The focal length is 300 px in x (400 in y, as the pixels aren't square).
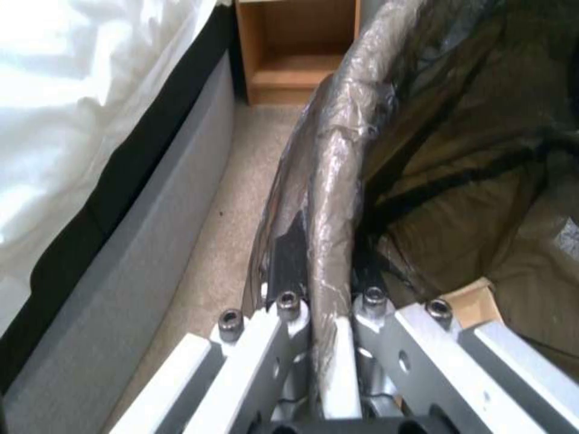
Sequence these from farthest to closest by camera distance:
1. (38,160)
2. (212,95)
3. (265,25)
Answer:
1. (265,25)
2. (212,95)
3. (38,160)

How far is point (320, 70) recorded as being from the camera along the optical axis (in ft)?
3.729

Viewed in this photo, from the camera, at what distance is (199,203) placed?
782mm

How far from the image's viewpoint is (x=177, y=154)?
2.244ft

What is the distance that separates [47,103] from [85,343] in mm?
311

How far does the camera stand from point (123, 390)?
0.554m

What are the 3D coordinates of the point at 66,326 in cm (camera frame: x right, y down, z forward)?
(-33.1, 12.0, 43.5)

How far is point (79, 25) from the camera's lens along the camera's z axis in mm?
325

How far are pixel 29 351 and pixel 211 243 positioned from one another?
421mm

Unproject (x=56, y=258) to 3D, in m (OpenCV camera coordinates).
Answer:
(-0.331, 0.042, 0.416)

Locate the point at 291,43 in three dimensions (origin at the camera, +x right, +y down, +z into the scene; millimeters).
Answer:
(10, -584, 1298)

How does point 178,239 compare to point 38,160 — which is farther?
point 178,239

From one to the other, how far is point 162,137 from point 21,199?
40.8 centimetres

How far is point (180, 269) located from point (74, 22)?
463mm

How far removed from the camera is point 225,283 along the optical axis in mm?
705

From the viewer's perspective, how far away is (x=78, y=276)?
1.511ft

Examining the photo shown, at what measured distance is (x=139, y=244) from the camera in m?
0.561

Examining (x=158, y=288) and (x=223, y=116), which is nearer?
(x=158, y=288)

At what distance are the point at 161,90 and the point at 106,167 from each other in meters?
0.190

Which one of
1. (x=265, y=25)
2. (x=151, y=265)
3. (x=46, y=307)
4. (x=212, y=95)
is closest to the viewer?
(x=46, y=307)

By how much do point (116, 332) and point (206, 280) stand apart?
224mm

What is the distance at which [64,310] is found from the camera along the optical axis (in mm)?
440
